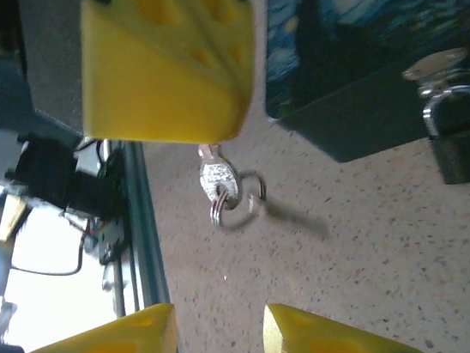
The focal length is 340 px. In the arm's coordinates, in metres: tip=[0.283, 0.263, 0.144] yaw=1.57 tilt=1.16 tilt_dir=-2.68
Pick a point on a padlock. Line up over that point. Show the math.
Padlock: at (460, 141)
Spot straight below the gripper: (403, 347)
Gap right in the picture ≈ 0.059 m
Gap up in the picture ≈ 0.086 m
Picture right, in the arm's axes = (cos(yaw), sin(yaw)) = (cos(1.57), sin(1.57)) = (0.001, 1.000)
Picture up, in the arm's axes = (-sin(yaw), cos(yaw)) = (-1.000, 0.001)
Move = gap right · picture right + gap up · picture up = 0.059 · (0.001, 1.000) + 0.086 · (-1.000, 0.001) = (-0.086, 0.059) m
Target = tip + move = (0.283, 0.263) + (-0.086, 0.059) = (0.197, 0.322) m
Length of the move = √((-0.086)² + 0.059²) = 0.104 m
Lined up before the move (within 0.02 m)? 0.104 ≥ 0.02, so no
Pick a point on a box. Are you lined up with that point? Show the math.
Box: at (342, 63)
Spot straight below the gripper: (403, 347)
Gap right in the picture ≈ 0.031 m (measured parallel to the ground, though from here the point appears left of the landing spot)
Gap up in the picture ≈ 0.126 m
Picture right, in the arm's axes = (cos(yaw), sin(yaw)) = (cos(1.57), sin(1.57)) = (0.001, 1.000)
Picture up, in the arm's axes = (-sin(yaw), cos(yaw)) = (-1.000, 0.001)
Move = gap right · picture right + gap up · picture up = 0.031 · (0.001, 1.000) + 0.126 · (-1.000, 0.001) = (-0.126, 0.031) m
Target = tip + move = (0.283, 0.263) + (-0.126, 0.031) = (0.157, 0.294) m
Length of the move = √((-0.126)² + 0.031²) = 0.130 m
Lined up (within 0.02 m)? 0.130 ≥ 0.02, so no
